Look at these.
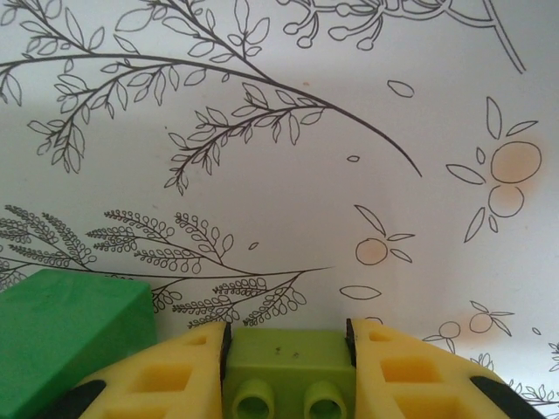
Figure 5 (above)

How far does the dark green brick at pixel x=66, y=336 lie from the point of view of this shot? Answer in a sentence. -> It's roughly 6.8 cm from the lens.
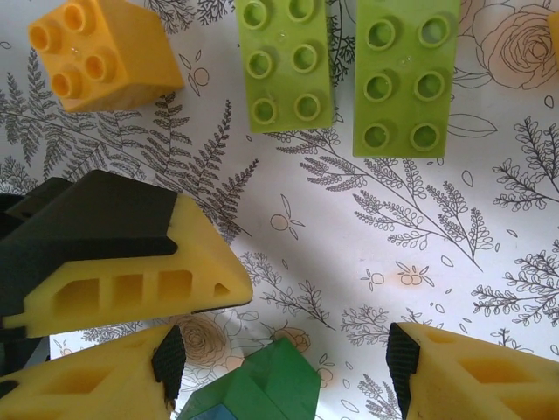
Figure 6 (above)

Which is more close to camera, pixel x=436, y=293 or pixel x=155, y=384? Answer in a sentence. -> Pixel x=155, y=384 is closest.
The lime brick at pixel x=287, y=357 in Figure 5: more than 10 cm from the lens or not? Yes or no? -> no
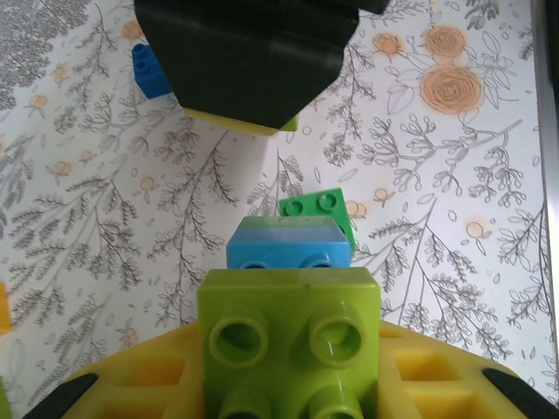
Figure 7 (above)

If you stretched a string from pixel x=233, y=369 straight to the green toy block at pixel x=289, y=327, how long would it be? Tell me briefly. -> Just about 1.3 cm.
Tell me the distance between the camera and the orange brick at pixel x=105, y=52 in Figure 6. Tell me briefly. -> 11.4 cm.
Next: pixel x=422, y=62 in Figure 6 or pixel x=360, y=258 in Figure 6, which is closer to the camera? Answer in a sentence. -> Pixel x=422, y=62 in Figure 6 is nearer.
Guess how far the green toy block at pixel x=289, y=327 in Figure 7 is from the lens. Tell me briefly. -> Maybe 6.4 cm.
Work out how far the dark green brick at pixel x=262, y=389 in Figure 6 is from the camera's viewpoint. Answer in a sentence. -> The depth is 14.1 cm.
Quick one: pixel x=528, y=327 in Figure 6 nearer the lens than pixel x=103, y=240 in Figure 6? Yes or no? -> no
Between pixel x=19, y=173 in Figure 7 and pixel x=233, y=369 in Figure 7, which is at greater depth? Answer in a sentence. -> I'd go with pixel x=19, y=173 in Figure 7.
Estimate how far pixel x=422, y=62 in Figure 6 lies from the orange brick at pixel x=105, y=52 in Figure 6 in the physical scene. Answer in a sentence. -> They're about 10.5 cm apart.
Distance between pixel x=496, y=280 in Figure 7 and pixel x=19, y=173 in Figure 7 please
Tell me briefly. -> Looks like 31.4 cm.
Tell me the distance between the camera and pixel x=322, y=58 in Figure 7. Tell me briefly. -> Close to 9.9 cm.
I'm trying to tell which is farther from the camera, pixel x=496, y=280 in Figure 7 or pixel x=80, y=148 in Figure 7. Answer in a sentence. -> Pixel x=80, y=148 in Figure 7 sits farther back.
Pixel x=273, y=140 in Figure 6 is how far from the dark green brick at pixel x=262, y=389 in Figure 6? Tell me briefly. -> About 10.5 cm.
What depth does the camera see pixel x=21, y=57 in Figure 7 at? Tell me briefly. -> 28.1 cm from the camera.
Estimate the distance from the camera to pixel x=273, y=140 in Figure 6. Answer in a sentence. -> The camera is 15.0 cm from pixel x=273, y=140 in Figure 6.
